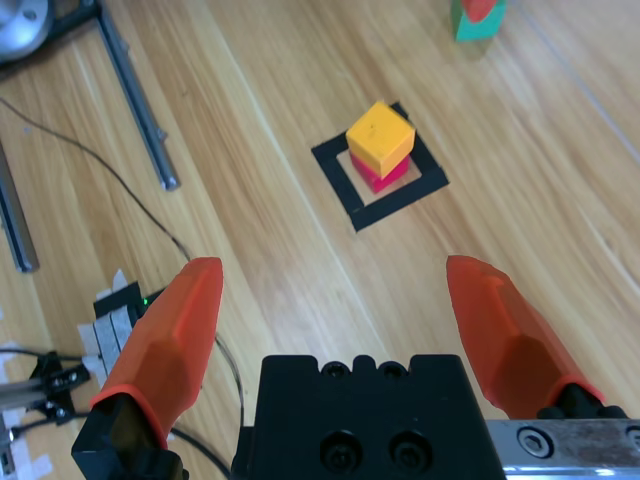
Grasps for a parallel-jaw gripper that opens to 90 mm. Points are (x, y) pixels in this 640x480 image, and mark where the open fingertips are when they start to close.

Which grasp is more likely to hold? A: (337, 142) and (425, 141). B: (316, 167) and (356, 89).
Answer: A

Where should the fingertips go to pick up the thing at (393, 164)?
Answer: [[348, 123], [412, 174]]

